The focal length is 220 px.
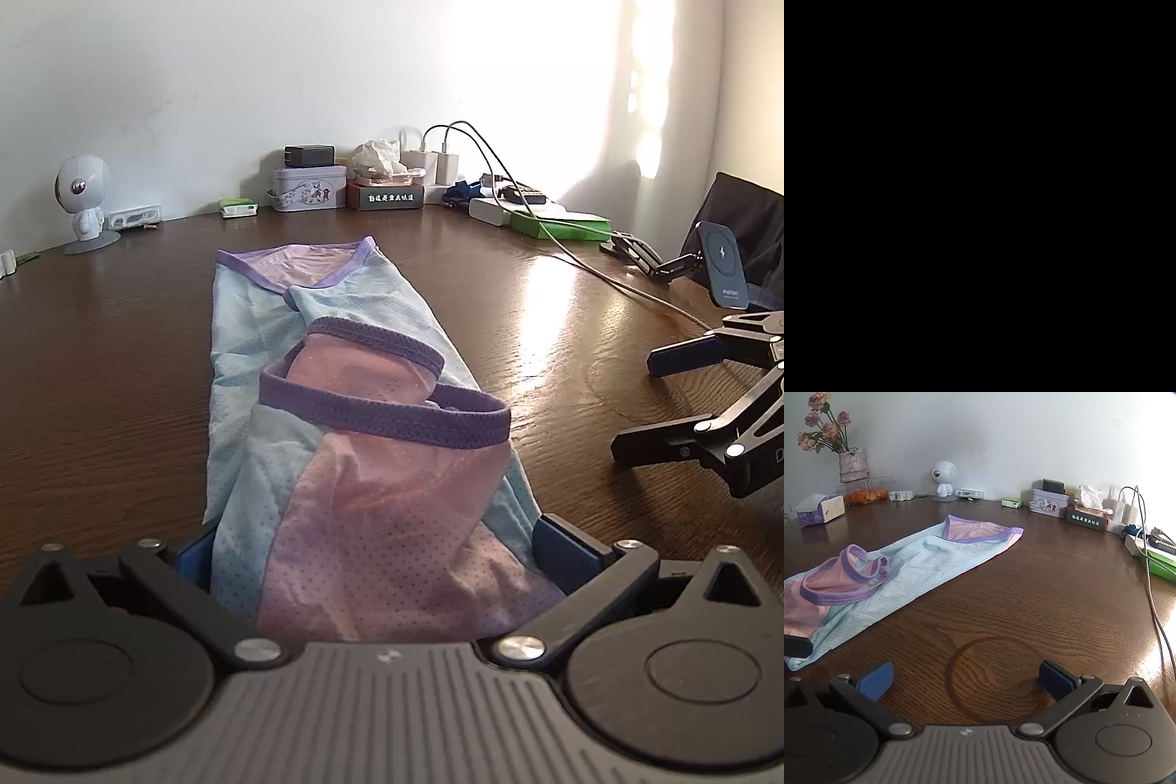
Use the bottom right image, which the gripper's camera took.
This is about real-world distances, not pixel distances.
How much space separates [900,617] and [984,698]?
0.371ft

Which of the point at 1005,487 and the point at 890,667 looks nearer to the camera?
the point at 890,667

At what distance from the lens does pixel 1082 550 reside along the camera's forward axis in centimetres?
37.1

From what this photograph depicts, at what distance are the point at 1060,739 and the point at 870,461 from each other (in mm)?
1127

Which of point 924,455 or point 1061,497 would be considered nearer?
point 1061,497

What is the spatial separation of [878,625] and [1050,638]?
158 mm

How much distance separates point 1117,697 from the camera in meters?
0.06

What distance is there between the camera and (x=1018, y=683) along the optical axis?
0.15 meters

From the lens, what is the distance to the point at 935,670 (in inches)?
6.17

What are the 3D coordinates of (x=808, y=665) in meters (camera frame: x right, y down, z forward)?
(-0.149, 0.063, 0.146)

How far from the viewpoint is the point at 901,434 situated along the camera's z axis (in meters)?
0.71

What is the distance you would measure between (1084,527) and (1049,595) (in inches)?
13.94

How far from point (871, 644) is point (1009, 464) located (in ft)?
2.15

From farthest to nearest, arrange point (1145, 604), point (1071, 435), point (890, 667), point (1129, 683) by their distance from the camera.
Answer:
point (1071, 435) > point (1145, 604) > point (890, 667) > point (1129, 683)

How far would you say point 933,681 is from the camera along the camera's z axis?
0.15 m

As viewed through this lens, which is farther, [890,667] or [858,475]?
[858,475]

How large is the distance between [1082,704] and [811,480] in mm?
1807

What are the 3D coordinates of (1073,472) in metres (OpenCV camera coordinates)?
(0.271, -0.339, 0.551)

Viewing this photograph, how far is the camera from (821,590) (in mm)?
156

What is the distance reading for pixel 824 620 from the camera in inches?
6.20

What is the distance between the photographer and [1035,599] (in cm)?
23.8

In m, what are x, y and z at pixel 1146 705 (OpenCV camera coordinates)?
(0.066, 0.043, 0.061)

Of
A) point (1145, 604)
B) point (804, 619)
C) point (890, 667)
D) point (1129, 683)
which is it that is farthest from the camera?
point (1145, 604)
